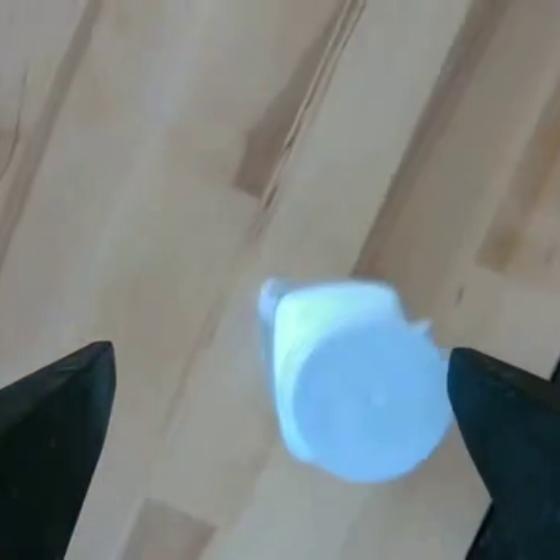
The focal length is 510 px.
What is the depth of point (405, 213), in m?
0.201
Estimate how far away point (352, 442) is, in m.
0.120
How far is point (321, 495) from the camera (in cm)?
20.7
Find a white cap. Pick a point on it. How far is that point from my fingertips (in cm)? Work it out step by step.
Where the fingertips would meet: pixel (291, 372), depth ≈ 11.0 cm
White cap: pixel (367, 395), depth ≈ 12.0 cm
Forward = object depth − fingertip depth = 12.0 − 11.0 = 1.0 cm
Right of the fingertips ≈ 1.9 cm
Down from the fingertips ≈ 0.7 cm
Distance = √(forward² + right² + down²) = √(1.0² + 1.9² + 0.7²) = 2.3 cm
